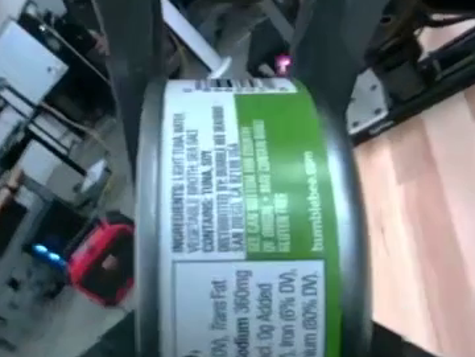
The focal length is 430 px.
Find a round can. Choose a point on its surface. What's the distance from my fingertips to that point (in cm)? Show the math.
Where the fingertips would meet: pixel (233, 309), depth ≈ 11.0 cm
Round can: pixel (252, 255), depth ≈ 6.6 cm
Forward = object depth - fingertip depth = 6.6 - 11.0 = -4.4 cm
Right of the fingertips ≈ -0.1 cm
Down from the fingertips ≈ -1.6 cm
Straight-line distance = sqrt(forward^2 + right^2 + down^2) = sqrt((-4.4)^2 + (-0.1)^2 + (-1.6)^2) = 4.7 cm
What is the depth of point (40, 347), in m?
3.350
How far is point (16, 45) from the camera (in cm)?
453.9
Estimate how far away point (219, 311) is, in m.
0.066
